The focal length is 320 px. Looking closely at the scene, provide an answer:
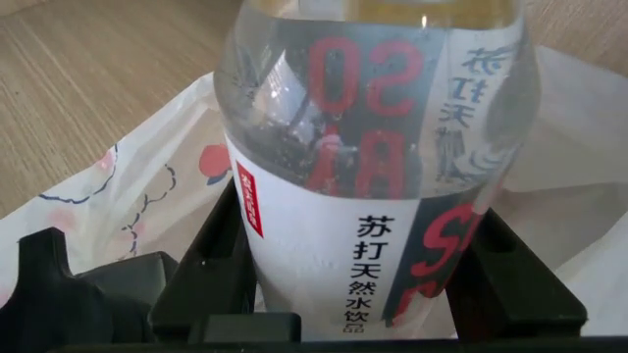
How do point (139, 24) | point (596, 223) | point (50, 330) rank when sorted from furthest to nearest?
point (139, 24), point (596, 223), point (50, 330)

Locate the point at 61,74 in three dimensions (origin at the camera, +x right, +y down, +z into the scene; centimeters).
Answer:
(-22.2, -9.0, 27.7)

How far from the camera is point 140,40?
0.304m

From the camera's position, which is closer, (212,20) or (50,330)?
(50,330)

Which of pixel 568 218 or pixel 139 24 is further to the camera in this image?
pixel 139 24

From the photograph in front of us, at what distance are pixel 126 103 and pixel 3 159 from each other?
92mm

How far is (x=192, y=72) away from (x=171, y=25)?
0.074 metres

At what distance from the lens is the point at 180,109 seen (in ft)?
0.647

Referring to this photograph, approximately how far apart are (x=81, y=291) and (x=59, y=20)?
0.344 m

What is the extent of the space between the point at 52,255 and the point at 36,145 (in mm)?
195

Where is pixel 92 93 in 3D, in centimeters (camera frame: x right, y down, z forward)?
(-18.6, -7.0, 26.6)

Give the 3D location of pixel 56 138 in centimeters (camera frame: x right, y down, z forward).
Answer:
(-19.7, -2.9, 24.1)

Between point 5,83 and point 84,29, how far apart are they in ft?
0.280

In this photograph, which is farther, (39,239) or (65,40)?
(65,40)

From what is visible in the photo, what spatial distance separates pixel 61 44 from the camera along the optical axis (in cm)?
29.6

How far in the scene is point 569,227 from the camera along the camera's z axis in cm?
21.9

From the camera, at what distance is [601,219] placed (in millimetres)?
224

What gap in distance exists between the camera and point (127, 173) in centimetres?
17.4

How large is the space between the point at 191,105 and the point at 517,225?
0.238m

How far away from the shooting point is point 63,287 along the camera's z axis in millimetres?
94

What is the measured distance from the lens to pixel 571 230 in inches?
8.58

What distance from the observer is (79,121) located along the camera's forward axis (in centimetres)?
25.1

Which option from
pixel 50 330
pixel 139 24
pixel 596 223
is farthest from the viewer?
pixel 139 24
